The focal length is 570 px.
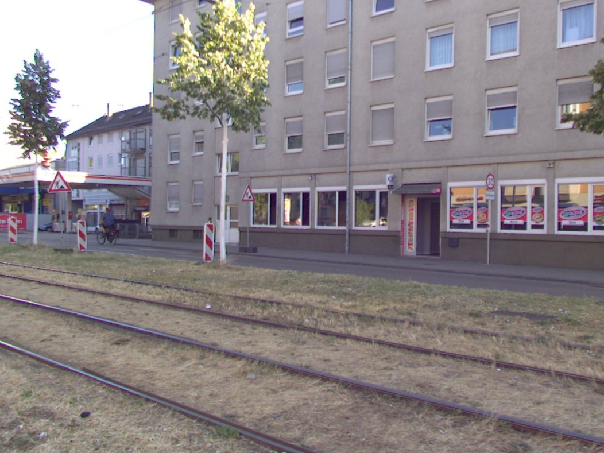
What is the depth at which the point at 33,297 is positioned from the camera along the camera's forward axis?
9380 millimetres

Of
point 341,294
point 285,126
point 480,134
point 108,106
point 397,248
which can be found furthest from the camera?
point 108,106

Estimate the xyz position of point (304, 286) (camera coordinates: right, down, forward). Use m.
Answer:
(0.06, 1.11, 10.90)

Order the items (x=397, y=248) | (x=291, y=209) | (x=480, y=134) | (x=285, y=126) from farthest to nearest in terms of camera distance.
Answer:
(x=291, y=209)
(x=285, y=126)
(x=397, y=248)
(x=480, y=134)

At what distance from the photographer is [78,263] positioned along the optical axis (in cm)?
1633

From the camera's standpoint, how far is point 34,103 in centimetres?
2178

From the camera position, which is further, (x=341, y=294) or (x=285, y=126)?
(x=285, y=126)

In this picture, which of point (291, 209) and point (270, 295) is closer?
point (270, 295)

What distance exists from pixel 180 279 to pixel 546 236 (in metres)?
13.1

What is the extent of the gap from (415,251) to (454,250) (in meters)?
1.79

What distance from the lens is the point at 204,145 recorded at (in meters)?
31.3

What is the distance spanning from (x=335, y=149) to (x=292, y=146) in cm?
276

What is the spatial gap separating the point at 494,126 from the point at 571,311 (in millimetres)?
16186

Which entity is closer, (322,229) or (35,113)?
(35,113)

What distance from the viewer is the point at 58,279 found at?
491 inches

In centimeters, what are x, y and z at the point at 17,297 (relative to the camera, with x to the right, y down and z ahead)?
(-468, 114, 952)

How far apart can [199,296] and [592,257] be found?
1416cm

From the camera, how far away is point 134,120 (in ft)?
209

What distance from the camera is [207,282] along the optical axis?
471 inches

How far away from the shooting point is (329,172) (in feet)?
84.2

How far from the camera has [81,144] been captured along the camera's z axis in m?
72.2

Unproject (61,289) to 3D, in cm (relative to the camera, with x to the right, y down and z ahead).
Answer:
(-453, 115, 1088)

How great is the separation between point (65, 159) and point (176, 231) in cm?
4944
